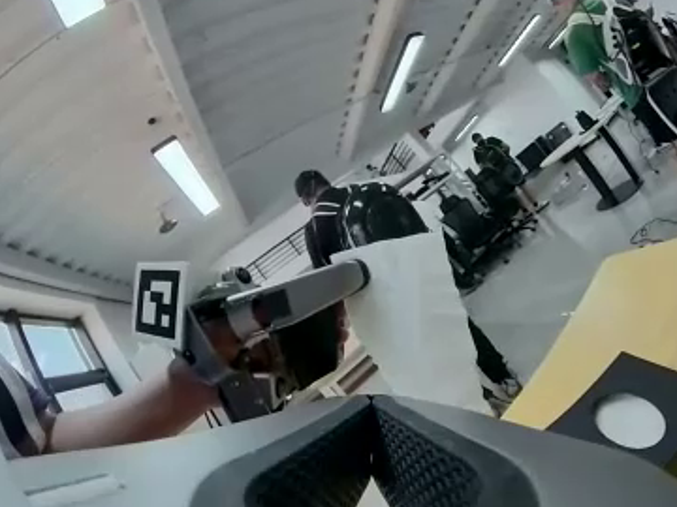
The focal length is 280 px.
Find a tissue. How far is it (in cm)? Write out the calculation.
Position in the image: (418, 312)
Edges: (363, 344), (467, 320)
Span in pixels = √((467 - 363)² + (344 - 320)²) = 107 px
Actual span ≈ 8.3 cm
Distance from the camera = focal length × actual span / span in pixels = 280 × 8.3 / 107 = 21.7 cm
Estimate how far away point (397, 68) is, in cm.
268.9
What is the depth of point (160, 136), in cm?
178.8
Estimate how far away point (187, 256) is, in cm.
354.8
